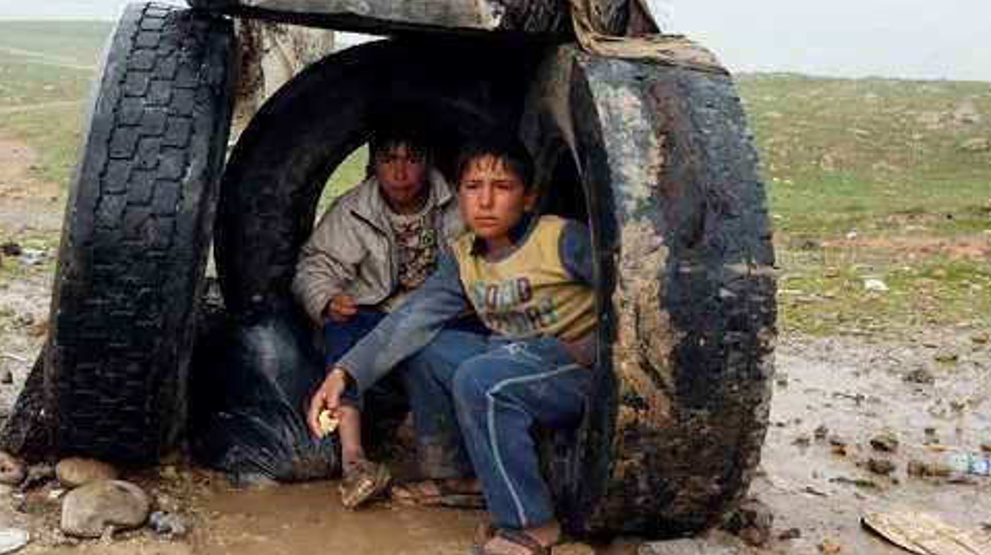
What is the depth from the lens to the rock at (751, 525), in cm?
356.4
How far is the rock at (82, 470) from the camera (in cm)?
372.8
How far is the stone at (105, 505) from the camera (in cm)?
343.6
